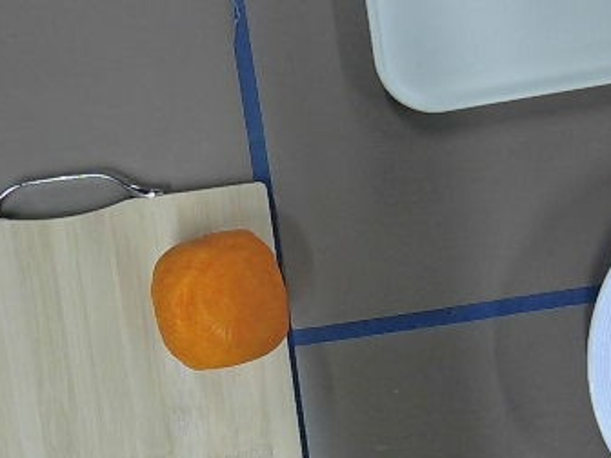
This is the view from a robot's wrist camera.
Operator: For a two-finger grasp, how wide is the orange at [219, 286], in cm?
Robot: 6.7 cm
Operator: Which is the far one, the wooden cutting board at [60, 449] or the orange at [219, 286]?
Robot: The wooden cutting board
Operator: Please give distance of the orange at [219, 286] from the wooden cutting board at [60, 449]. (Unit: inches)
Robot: 6.2 in
